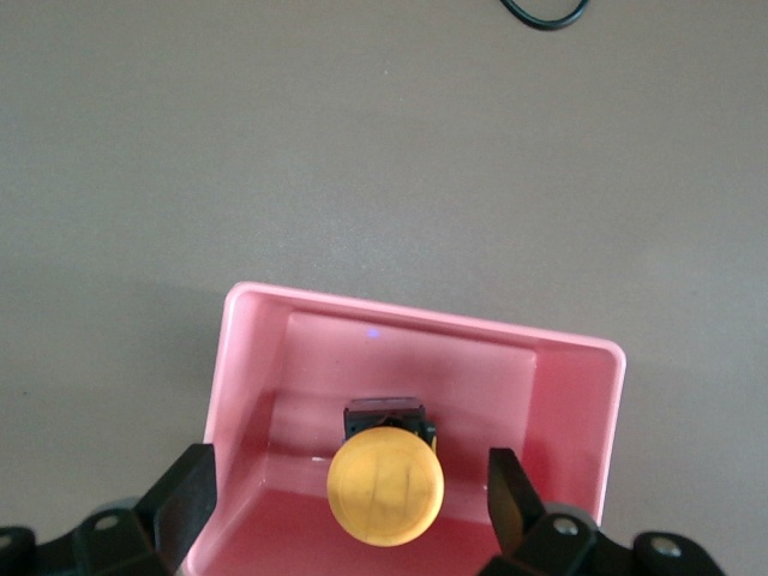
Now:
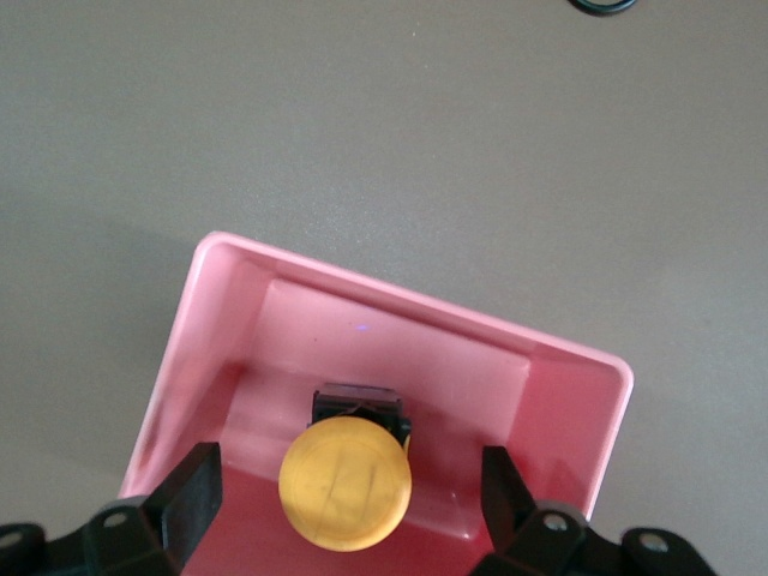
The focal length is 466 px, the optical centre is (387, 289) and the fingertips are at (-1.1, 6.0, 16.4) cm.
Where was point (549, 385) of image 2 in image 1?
[554, 373]
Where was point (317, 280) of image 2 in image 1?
[332, 309]
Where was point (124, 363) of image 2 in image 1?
[167, 408]
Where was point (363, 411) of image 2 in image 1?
[390, 420]
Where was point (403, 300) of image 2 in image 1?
[412, 317]
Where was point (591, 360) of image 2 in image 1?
[588, 347]
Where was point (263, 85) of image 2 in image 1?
[256, 139]
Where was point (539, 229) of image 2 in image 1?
[526, 232]
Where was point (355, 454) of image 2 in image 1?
[390, 459]
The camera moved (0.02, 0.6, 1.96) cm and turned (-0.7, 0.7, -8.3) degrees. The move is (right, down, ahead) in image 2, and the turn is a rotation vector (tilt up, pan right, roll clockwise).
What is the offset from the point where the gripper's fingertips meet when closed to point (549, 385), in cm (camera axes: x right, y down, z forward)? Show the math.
In image 1: (554, 373)
Lens distortion: small
With the camera's turn undone = (554, 373) rotated by (0.7, -0.7, 8.3) degrees = (534, 389)
Shift in x = 534 - 549 = -15 px
Pixels from centre = 534 - 387 = 147 px
Depth = (focal length * move right - pixels from centre * move ahead) / shift = (466 * 0.02 - 147 * 1.96) / (-15) = (9.32 - 288.12) / (-15) = -278.8 / (-15) = 18.6 cm
Right of the camera = (x - centre x) * depth / focal length = (549 - 387) * 18.6 / 466 = 6.5 cm
Down from the camera = (y - centre y) * depth / focal length = (385 - 289) * 18.6 / 466 = 3.8 cm
From the fingertips = (right, down, depth) - fingertips = (6.5, 3.8, 18.6) - (-1.1, 6.0, 16.4) = (7.6, -2.2, 2.2) cm
Is that point where the fingertips would close? no
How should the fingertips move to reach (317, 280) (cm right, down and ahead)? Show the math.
In image 1: (332, 309)
Lens distortion: small
With the camera's turn undone = (332, 309) rotated by (0.7, -0.7, 8.3) degrees = (324, 295)
Shift in y = 295 - 280 = 15 px
Pixels from centre = 295 - 289 = 6 px
Depth = (focal length * move down - pixels from centre * move ahead) / shift = (466 * 0.6 - 6 * 1.96) / 15 = (279.6 - 11.76) / 15 = 267.84 / 15 = 17.9 cm
Right of the camera = (x - centre x) * depth / focal length = (317 - 387) * 17.9 / 466 = -2.7 cm
Down from the camera = (y - centre y) * depth / focal length = (280 - 289) * 17.9 / 466 = -0.3 cm
From the fingertips = (right, down, depth) - fingertips = (-2.7, -0.3, 17.9) - (-1.1, 6.0, 16.4) = (-1.6, -6.3, 1.5) cm
Is that point where the fingertips would close? no
